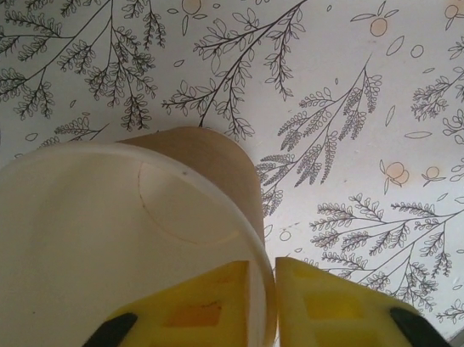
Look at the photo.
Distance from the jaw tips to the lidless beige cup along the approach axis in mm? 39
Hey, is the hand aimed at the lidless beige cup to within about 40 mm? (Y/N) N
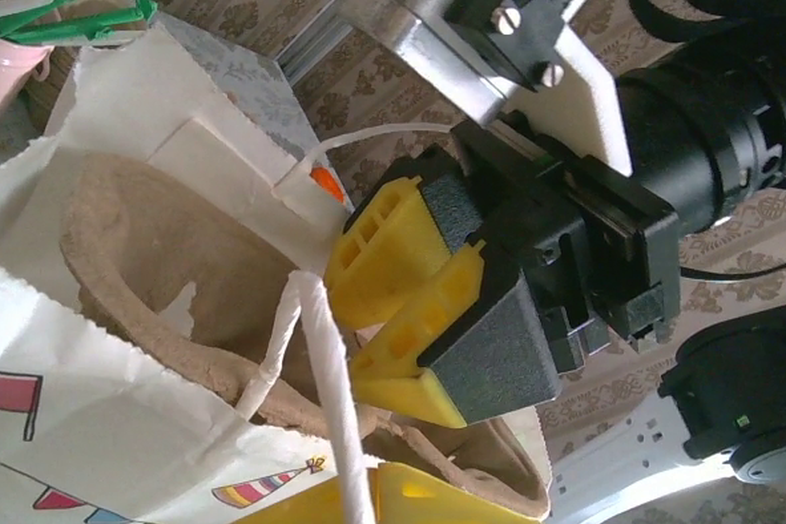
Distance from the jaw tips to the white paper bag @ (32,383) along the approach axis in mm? 14
